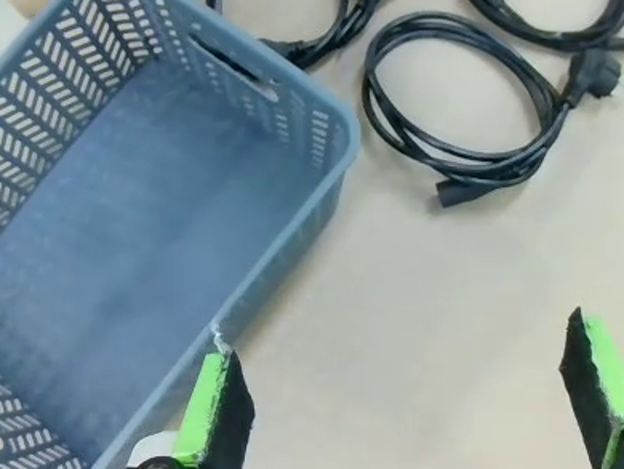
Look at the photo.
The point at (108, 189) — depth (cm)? The z-distance from the camera to the point at (108, 189) is 43.4 centimeters.
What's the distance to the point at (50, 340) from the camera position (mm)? The point at (50, 340) has a depth from the camera of 413 millimeters.
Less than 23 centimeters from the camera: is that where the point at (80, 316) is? no
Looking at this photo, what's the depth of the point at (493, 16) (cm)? The estimated depth of the point at (493, 16) from the camera is 43.8 centimeters.
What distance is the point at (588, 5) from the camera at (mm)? Measured from the camera, the point at (588, 5) is 449 millimeters away.
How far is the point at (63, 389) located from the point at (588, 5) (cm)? The vector from the point at (63, 389) to the point at (588, 5) has a length of 54.2 centimeters.
